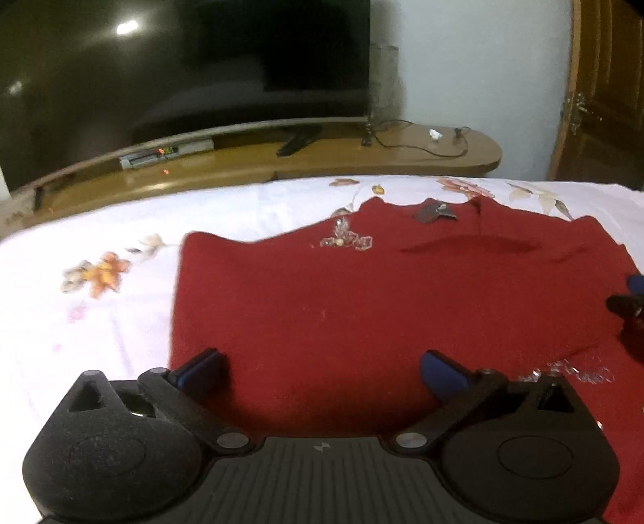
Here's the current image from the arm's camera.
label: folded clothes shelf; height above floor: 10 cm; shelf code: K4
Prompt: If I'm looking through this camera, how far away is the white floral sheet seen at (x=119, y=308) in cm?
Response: 18

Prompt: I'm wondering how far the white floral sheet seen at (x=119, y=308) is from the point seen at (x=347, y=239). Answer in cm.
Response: 18

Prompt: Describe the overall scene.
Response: A red garment with shiny decorations lies on a light-colored bed covering, with black gripper parts in the foreground. Behind it, a dark screen stands on a wooden surface with a black cable on it. A pale wall and a brown door are in the background.

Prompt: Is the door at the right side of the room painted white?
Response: No, it's brown.

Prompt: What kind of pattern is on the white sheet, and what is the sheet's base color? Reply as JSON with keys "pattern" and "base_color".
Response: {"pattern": "floral", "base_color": "white"}

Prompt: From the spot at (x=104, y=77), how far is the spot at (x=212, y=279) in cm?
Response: 75

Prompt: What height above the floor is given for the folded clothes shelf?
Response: 10 cm

